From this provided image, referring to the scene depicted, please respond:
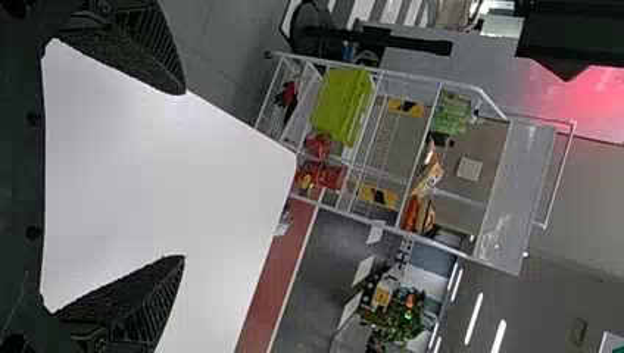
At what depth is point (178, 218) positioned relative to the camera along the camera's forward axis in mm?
337

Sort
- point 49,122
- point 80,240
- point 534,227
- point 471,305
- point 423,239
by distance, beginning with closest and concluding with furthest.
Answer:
point 49,122
point 80,240
point 423,239
point 534,227
point 471,305

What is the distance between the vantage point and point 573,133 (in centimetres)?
183.3

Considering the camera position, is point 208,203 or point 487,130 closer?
point 208,203

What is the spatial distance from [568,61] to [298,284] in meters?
2.905

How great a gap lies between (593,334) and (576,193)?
2196 mm

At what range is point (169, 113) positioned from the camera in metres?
0.288

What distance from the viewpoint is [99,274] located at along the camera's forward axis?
27.0 centimetres

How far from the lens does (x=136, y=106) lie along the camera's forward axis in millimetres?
257

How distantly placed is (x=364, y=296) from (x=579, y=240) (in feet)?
24.588

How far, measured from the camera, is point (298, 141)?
202.7 cm

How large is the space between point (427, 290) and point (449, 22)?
25.329 feet

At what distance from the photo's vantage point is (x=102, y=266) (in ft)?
0.889

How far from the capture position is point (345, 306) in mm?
6449

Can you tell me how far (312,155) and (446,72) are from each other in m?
1.210

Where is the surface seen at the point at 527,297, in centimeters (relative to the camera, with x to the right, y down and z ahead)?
(328.0, 187.3, 480.4)

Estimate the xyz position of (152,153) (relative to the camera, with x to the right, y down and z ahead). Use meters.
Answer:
(-0.143, -0.019, 0.283)

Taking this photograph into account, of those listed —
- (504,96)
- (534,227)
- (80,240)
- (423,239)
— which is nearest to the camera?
(80,240)

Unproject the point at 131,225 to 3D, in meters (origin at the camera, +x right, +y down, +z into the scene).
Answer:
(-0.163, 0.046, 0.286)

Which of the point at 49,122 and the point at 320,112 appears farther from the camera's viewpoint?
the point at 320,112

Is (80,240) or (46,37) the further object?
(80,240)

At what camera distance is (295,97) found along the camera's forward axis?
72.71 inches

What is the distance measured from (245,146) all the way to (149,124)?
0.480 ft
